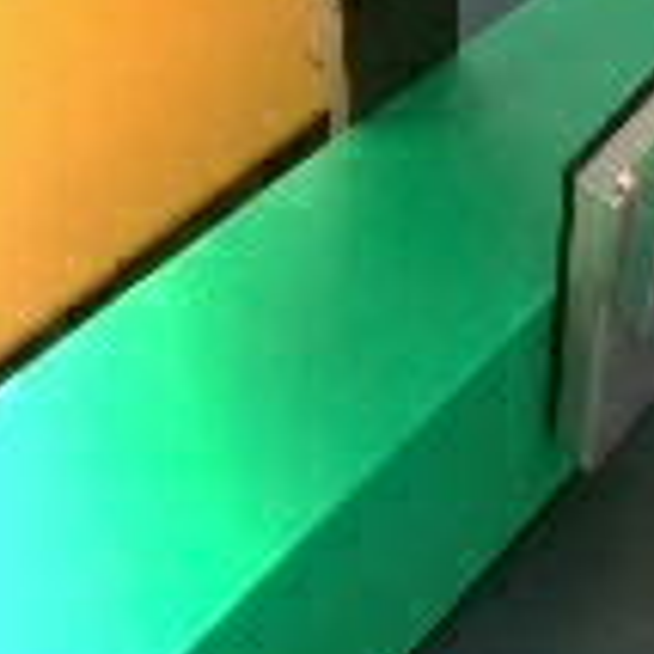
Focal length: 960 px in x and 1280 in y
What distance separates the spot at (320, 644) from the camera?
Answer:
I'd say 12.2 cm.
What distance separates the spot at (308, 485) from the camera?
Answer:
I'd say 11.4 cm.
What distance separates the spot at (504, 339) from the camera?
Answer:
I'd say 12.7 cm.
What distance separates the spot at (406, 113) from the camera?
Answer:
I'd say 15.8 cm.
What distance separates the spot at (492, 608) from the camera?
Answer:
I'd say 14.2 cm.
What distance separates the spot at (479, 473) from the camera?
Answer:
I'd say 13.6 cm.
